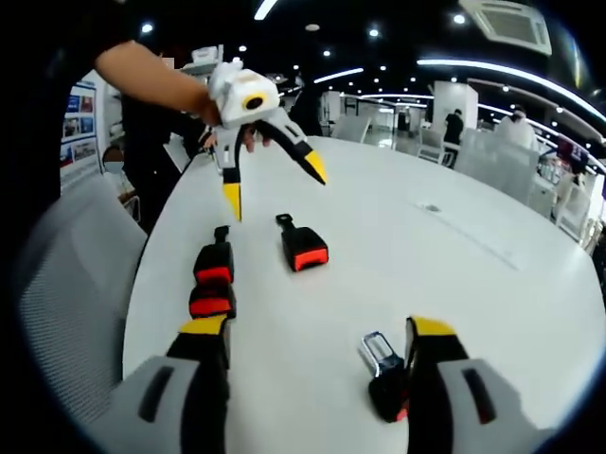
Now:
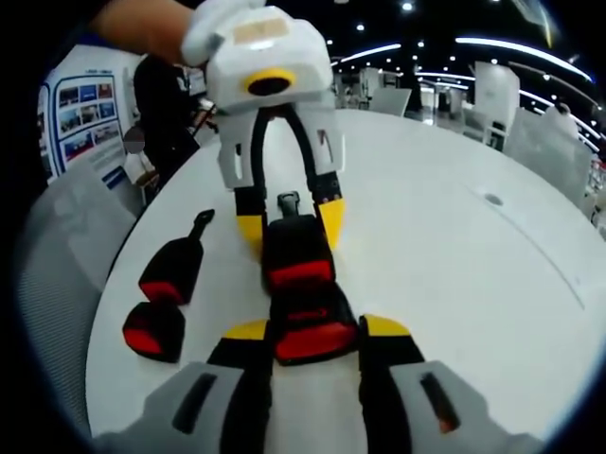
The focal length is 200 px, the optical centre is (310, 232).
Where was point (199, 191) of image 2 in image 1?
[204, 211]
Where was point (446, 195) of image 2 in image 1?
[394, 208]
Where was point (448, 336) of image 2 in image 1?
[399, 281]
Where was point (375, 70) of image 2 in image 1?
[337, 93]
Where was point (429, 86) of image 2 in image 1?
[389, 107]
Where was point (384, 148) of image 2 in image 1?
[348, 176]
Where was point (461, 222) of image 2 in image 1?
[404, 224]
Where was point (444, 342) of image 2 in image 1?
[397, 284]
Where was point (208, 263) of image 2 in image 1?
[240, 259]
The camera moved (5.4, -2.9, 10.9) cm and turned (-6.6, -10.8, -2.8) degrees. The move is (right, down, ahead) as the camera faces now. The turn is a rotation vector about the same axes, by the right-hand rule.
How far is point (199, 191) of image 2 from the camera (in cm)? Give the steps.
In image 1: (204, 211)
Lens distortion: too large to triangulate
Depth: about 33.6 cm
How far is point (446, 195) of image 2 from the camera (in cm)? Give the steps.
In image 1: (394, 208)
Lens distortion: too large to triangulate
Depth: about 24.3 cm
